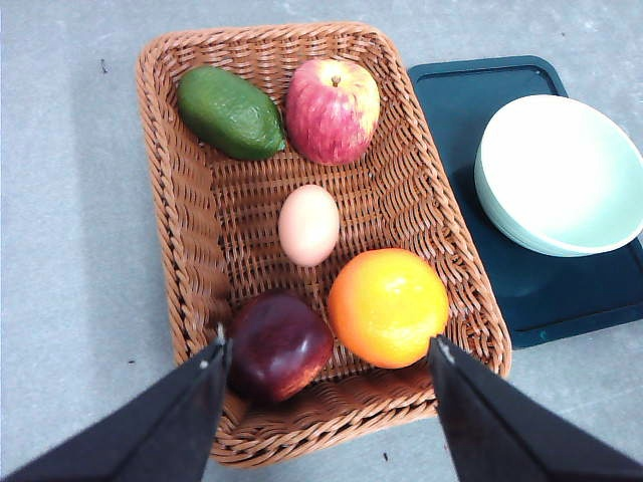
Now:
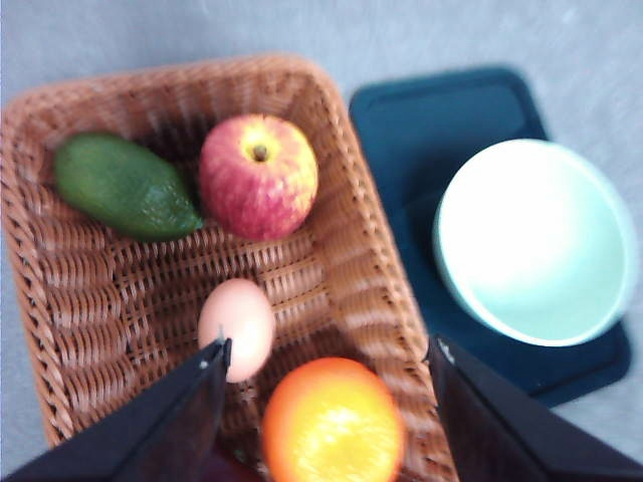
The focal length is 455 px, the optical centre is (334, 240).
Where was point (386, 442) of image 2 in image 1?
[433, 304]
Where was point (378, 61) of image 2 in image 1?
[426, 50]
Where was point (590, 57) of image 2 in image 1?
[610, 56]
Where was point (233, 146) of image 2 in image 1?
[315, 73]
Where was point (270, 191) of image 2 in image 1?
[344, 104]
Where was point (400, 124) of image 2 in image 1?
[445, 95]
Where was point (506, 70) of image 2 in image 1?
[536, 60]
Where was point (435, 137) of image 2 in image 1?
[475, 107]
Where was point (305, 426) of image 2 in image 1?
[369, 283]
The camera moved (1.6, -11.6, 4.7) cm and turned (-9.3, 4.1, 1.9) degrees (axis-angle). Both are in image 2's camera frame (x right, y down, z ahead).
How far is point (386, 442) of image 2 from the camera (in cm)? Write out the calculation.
Match in image 1: (433, 304)
Lens distortion: small
With the camera's turn undone = (433, 304) rotated by (9.3, -4.1, -1.9) degrees = (399, 227)
Shift in y = 227 − 442 = -215 px
Pixels from centre = 227 − 240 = -13 px
Depth = (focal length × move down − pixels from centre × move ahead) / shift = (455 × (-11.6) − (-13) × 4.7) / (-215) = (-5278 − (-61.1)) / (-215) = -5216.9 / (-215) = 24.3 cm
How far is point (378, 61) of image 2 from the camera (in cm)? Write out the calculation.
Match in image 1: (426, 50)
Lens distortion: small
With the camera's turn undone = (426, 50) rotated by (9.3, -4.1, -1.9) degrees = (391, -44)
Shift in y = -44 − 61 = -105 px
Pixels from centre = -44 − 240 = -284 px
Depth = (focal length × move down − pixels from centre × move ahead) / shift = (455 × (-11.6) − (-284) × 4.7) / (-105) = (-5278 − (-1334.8)) / (-105) = -3943.2 / (-105) = 37.6 cm
